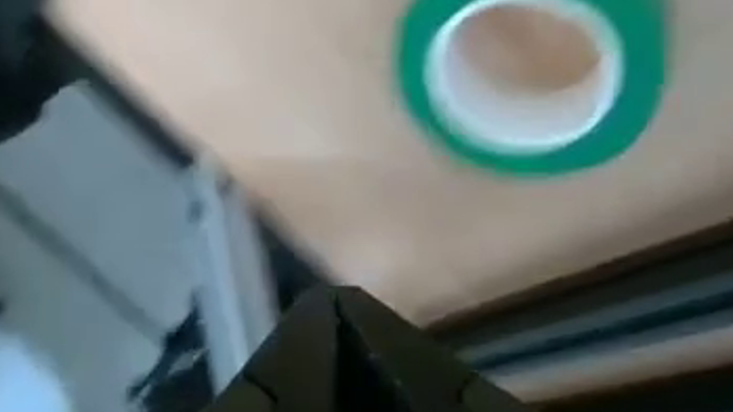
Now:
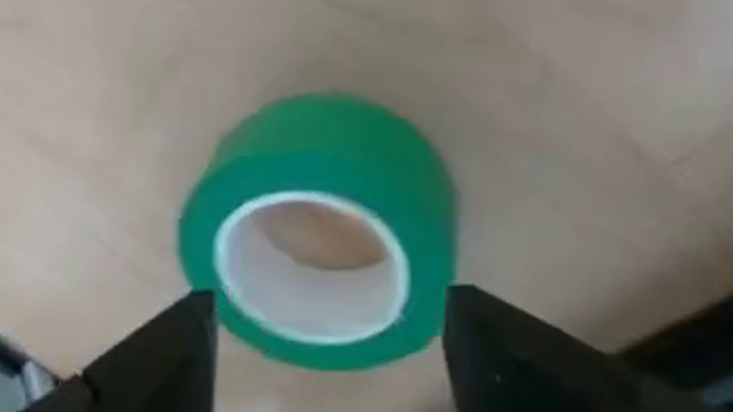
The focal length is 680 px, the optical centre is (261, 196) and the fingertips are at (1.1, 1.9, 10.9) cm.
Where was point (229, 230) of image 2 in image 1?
[446, 31]
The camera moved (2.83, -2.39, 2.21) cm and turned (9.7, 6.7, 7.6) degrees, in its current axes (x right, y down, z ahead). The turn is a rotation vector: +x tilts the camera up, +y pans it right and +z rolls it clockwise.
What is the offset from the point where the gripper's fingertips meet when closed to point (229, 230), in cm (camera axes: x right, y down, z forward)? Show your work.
In image 1: (446, 31)
Lens distortion: small
Corrected for the turn = (446, 31) rotated by (-9.7, -6.7, -7.6) degrees = (344, 135)
Disparity in x = 344 − 229 = 115 px
Pixels from centre = 344 − 261 = 83 px
Depth = (focal length × move right − pixels from centre × move ahead) ÷ disparity = (680 × 2.83 − 83 × 2.21) ÷ 115 = (1924.4 − 183.43) ÷ 115 = 1740.97 ÷ 115 = 15.1 cm
Right of the camera = (x − centre x) × depth ÷ focal length = (229 − 261) × 15.1 ÷ 680 = -0.7 cm
Down from the camera = (y − centre y) × depth ÷ focal length = (230 − 196) × 15.1 ÷ 680 = 0.8 cm
Offset = (right, down, depth) − fingertips = (-0.7, 0.8, 15.1) − (1.1, 1.9, 10.9) = (-1.8, -1.1, 4.2) cm
Between the fingers? no
